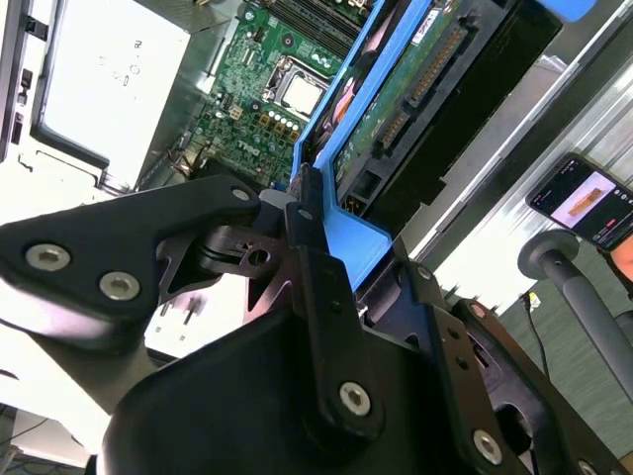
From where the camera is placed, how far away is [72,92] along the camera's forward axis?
278 mm

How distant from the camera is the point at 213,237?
0.338ft

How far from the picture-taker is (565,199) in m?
0.48

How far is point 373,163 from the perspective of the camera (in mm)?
129

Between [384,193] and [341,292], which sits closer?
[341,292]

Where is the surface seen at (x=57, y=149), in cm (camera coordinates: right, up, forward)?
(-19.7, 6.5, 29.7)

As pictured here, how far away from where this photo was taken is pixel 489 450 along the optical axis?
69 mm

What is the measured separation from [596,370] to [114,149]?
7.718 feet

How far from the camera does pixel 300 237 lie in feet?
0.34

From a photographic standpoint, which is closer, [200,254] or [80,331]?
[80,331]

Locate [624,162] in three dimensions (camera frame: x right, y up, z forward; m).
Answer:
(0.379, 0.089, 0.474)

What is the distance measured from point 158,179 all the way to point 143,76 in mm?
118

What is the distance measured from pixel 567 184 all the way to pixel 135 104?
1.575 ft

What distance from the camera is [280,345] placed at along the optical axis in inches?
3.03

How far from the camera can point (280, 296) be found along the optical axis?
0.314 feet

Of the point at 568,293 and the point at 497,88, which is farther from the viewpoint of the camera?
the point at 568,293

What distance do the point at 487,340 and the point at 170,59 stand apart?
265 mm
